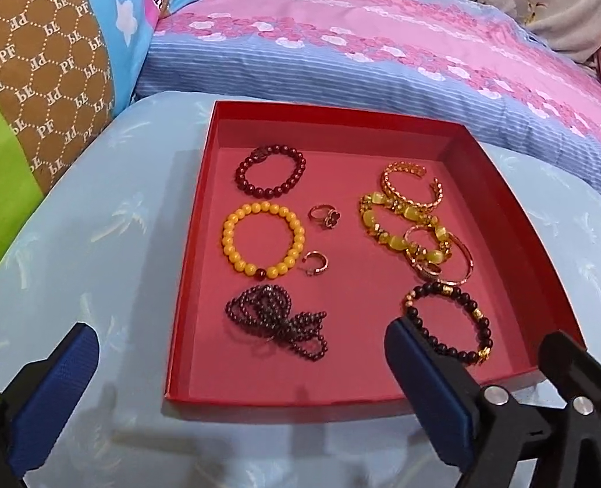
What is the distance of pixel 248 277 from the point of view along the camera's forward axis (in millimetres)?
227

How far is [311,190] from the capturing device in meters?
0.289

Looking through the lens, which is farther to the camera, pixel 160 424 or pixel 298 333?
pixel 298 333

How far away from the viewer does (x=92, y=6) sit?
0.813ft

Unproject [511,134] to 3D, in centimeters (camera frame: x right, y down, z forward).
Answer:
(29.5, -13.9, 41.4)

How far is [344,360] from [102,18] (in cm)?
37.1

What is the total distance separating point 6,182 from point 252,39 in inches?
13.60

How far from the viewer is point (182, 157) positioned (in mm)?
297

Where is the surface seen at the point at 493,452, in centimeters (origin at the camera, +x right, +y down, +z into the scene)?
(4.1, 4.3, 5.6)

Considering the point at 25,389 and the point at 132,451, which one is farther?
the point at 132,451

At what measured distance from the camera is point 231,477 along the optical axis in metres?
0.151

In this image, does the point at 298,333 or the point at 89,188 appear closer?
the point at 298,333

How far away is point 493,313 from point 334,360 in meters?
0.129

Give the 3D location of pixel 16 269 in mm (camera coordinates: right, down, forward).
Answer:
(-200, 22, 196)

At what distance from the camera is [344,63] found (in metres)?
0.396

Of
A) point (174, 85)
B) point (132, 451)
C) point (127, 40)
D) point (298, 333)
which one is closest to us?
point (132, 451)

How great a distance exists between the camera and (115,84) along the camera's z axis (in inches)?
12.48

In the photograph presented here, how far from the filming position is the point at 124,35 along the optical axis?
0.310 m

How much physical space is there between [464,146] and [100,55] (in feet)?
1.201

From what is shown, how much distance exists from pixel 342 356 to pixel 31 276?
21.4cm

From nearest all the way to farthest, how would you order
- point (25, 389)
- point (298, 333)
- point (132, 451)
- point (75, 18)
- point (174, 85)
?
point (25, 389)
point (132, 451)
point (298, 333)
point (75, 18)
point (174, 85)

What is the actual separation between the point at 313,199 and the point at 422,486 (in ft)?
0.719

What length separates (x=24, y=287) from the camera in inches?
7.46
